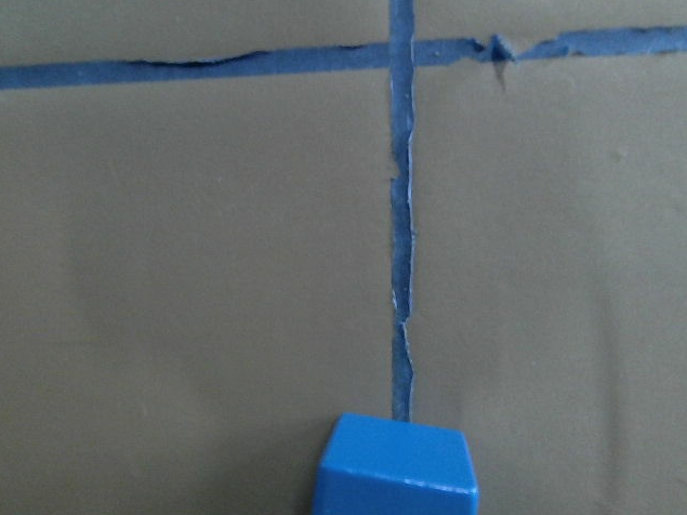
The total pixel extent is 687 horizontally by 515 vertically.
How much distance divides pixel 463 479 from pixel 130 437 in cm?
14.2

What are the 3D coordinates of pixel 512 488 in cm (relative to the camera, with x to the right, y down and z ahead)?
(6.6, 9.1, 19.6)

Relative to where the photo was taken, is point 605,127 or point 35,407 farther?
point 35,407

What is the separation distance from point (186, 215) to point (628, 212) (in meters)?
0.17

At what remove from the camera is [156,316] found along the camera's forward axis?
21.2cm

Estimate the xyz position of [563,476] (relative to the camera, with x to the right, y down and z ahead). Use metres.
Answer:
(0.085, 0.085, 0.194)

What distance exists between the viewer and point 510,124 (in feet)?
0.63

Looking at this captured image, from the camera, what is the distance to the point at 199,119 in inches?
8.12

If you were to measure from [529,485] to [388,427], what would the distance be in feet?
0.20

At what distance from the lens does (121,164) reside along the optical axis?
8.32 inches

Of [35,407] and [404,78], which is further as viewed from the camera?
[35,407]

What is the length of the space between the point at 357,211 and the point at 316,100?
0.156 ft

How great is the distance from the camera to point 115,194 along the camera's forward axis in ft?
0.70

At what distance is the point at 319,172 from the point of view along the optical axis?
0.20 m

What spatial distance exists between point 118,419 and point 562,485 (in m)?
0.18

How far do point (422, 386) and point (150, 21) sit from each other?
187 millimetres

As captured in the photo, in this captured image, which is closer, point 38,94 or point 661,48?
point 661,48

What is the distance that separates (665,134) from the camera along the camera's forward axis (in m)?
0.18

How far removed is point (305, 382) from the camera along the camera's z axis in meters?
0.20

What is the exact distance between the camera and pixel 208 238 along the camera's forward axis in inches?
8.18

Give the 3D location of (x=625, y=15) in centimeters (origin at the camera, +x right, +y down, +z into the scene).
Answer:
(10.5, -9.0, 18.5)
